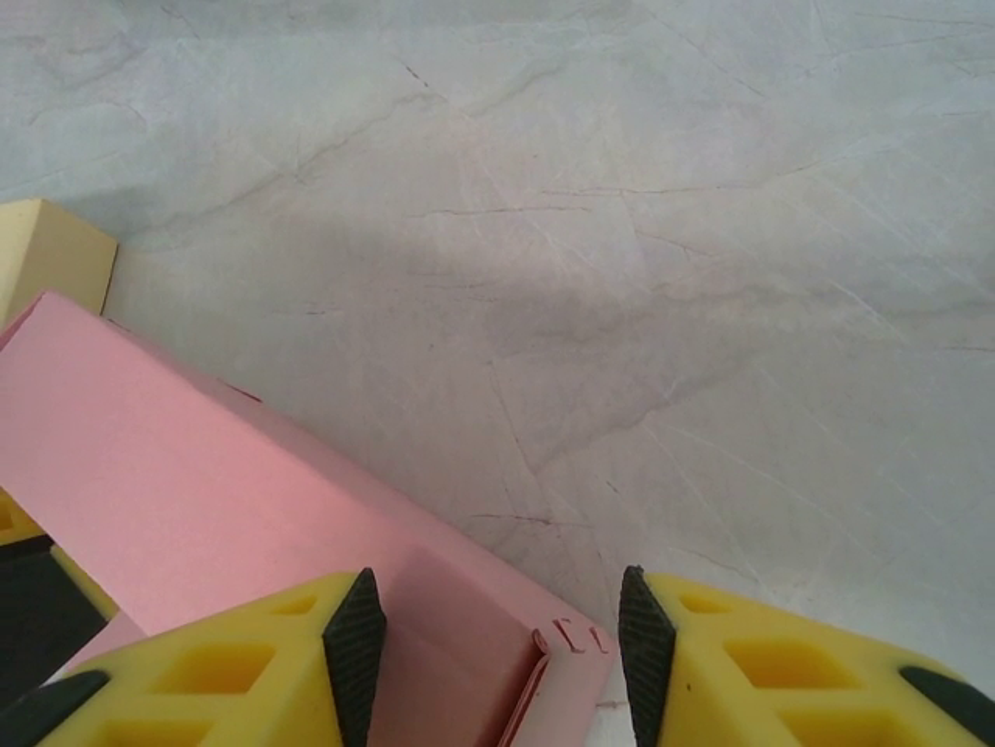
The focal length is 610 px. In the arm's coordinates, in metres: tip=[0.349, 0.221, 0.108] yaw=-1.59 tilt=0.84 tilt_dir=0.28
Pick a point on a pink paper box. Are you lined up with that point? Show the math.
Pink paper box: at (188, 497)
Where the gripper would land if it went straight down: (500, 606)
Gap right in the picture ~ -0.060 m
Gap up in the picture ~ 0.019 m
Picture right, in the arm's axes = (cos(yaw), sin(yaw)) = (cos(-1.59), sin(-1.59)) = (-0.019, -1.000)
Picture up, in the arm's axes = (-sin(yaw), cos(yaw)) = (1.000, -0.019)
Move = gap right * picture right + gap up * picture up = -0.060 * (-0.019, -1.000) + 0.019 * (1.000, -0.019) = (0.020, 0.060) m
Goal = tip + move = (0.349, 0.221) + (0.020, 0.060) = (0.369, 0.281) m
Length of the move = sqrt(0.020**2 + 0.060**2) = 0.063 m
Lined up (within 0.02 m)? 0.063 >= 0.02, so no
